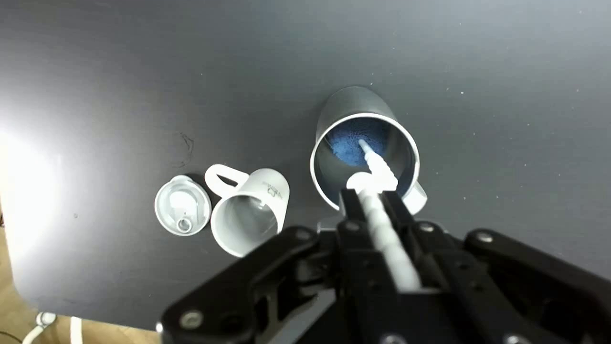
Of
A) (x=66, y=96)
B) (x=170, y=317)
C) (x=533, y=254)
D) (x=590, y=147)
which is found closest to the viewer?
(x=170, y=317)

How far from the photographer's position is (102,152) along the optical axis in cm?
54.5

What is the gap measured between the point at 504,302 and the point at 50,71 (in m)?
0.629

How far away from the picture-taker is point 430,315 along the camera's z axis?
8.8 cm

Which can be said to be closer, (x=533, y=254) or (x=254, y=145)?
(x=533, y=254)

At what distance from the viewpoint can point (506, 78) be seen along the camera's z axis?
46.2cm

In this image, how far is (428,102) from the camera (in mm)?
479

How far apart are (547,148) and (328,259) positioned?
492 mm

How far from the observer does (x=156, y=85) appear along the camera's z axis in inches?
19.88

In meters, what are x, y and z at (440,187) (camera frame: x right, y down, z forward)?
(0.195, 0.019, 0.514)

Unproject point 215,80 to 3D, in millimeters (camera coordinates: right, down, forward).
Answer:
(-131, -131, 496)

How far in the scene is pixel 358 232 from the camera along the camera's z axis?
0.409 ft

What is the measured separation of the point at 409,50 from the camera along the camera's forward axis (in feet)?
1.514

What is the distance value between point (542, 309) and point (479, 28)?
1.435 feet

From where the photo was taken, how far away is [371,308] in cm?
7.8

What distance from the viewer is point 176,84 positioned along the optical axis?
0.502m

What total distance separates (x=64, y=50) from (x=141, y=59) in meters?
0.113

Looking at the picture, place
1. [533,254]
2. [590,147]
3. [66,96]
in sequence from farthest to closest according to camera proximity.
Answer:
[66,96] → [590,147] → [533,254]

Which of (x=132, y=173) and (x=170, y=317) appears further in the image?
(x=132, y=173)

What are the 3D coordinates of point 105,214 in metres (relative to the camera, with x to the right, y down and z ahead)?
(-0.333, 0.068, 0.578)

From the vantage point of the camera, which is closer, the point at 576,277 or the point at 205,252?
the point at 576,277

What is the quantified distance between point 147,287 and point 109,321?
11.5 centimetres

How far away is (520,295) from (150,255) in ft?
1.962
